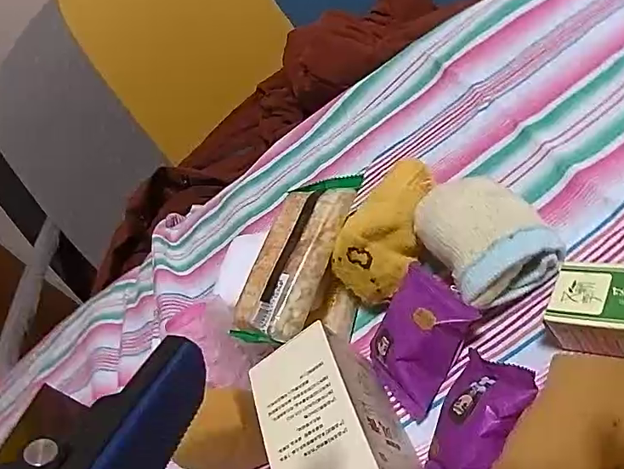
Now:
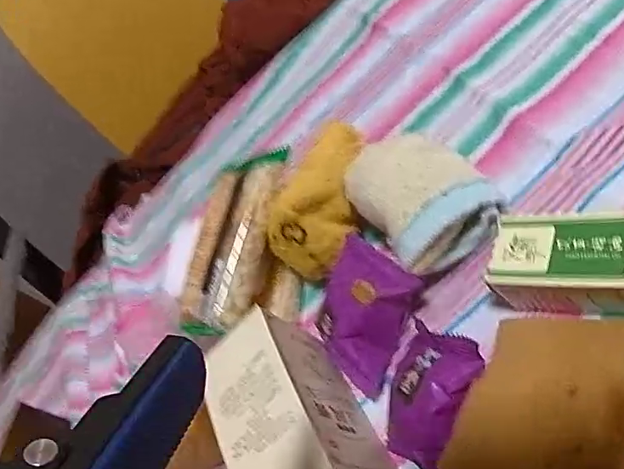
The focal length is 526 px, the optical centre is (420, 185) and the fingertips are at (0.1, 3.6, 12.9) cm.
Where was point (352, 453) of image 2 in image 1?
[397, 467]
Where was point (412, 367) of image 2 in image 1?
[467, 391]
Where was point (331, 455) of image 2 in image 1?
[381, 466]
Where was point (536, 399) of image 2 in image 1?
[580, 429]
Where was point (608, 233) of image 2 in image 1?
out of view
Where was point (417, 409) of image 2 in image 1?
[467, 430]
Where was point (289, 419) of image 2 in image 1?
[341, 429]
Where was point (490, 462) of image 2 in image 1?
out of view
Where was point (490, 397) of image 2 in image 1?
[538, 423]
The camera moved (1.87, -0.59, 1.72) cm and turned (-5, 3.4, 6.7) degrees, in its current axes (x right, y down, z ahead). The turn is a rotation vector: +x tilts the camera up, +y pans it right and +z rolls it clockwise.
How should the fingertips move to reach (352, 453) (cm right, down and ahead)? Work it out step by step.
Match in image 1: (397, 467)
Lens distortion: too large to triangulate
Depth ~ 19.0 cm
Right of the camera ~ -2.7 cm
Down from the camera ~ 10.7 cm
From the fingertips = (right, down, depth) - fingertips = (-2.7, 10.7, 19.0) - (0.1, 3.6, 12.9) = (-2.8, 7.1, 6.1) cm
Is that point where the fingertips would close? no
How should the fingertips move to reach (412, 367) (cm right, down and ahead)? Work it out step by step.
Match in image 1: (467, 391)
Lens distortion: too large to triangulate
Depth ~ 19.6 cm
Right of the camera ~ -0.3 cm
Down from the camera ~ 7.1 cm
From the fingertips = (right, down, depth) - fingertips = (-0.3, 7.1, 19.6) - (0.1, 3.6, 12.9) = (-0.4, 3.5, 6.7) cm
Is that point where the fingertips would close? no
